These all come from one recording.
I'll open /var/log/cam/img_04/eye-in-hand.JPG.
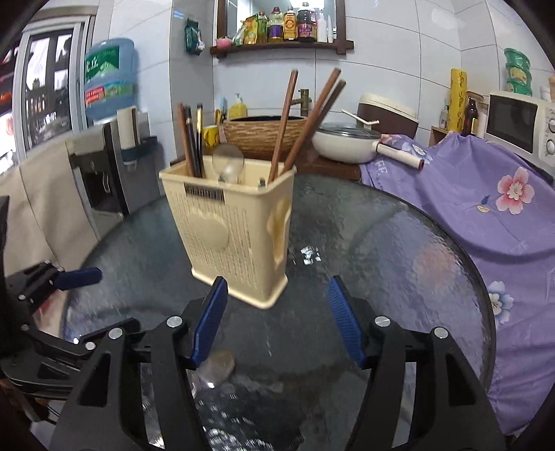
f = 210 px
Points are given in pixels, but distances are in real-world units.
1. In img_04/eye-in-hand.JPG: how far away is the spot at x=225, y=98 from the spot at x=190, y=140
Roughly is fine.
106 cm
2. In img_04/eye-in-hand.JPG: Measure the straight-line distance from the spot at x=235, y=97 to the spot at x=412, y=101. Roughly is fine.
102 cm
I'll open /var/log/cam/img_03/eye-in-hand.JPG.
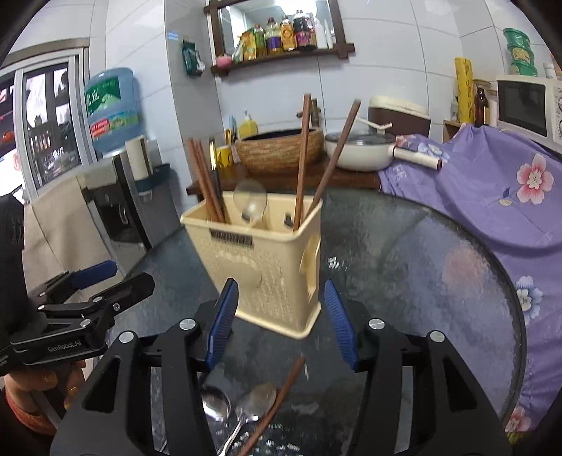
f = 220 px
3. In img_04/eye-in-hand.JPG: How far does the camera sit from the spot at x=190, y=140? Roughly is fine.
24 cm
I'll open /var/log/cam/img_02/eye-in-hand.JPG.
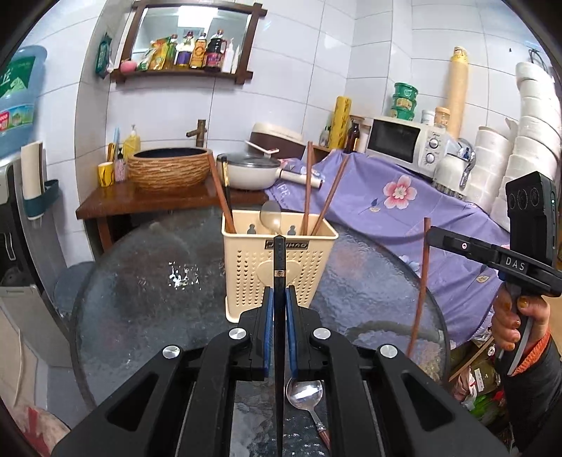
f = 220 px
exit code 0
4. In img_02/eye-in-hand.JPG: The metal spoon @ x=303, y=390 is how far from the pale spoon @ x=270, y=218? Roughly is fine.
23 cm
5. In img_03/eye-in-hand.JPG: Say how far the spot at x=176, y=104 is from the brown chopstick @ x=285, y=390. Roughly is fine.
104 cm
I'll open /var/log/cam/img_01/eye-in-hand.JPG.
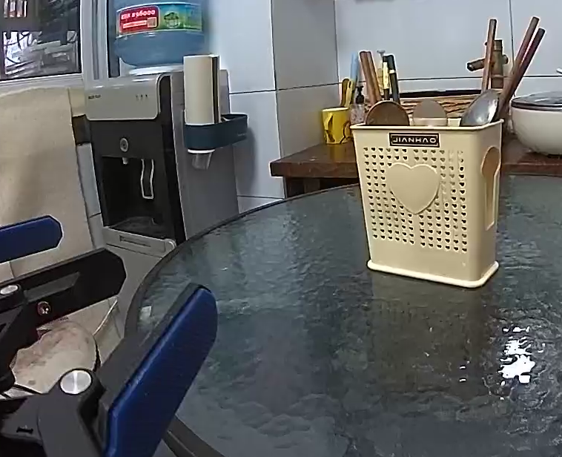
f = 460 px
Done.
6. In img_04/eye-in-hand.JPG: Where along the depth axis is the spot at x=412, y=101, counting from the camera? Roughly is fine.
86 cm
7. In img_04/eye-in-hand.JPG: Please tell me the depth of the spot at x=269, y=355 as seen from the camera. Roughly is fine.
20 cm
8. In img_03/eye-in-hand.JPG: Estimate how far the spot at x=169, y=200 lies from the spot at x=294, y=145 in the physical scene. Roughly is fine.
69 cm
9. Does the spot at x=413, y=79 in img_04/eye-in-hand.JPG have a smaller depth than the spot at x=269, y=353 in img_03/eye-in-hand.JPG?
no
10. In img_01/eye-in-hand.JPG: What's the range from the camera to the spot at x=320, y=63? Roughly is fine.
139 cm
